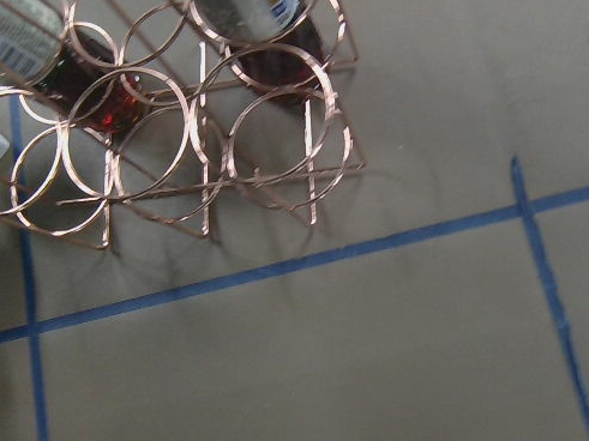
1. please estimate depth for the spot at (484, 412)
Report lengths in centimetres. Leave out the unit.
35.9
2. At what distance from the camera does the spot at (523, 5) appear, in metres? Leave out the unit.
0.417
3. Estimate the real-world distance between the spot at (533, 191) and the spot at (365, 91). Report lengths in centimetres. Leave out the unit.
14.7
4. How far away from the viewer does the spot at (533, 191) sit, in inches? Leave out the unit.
15.1
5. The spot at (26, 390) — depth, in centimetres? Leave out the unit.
45.8
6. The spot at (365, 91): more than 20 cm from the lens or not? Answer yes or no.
Yes
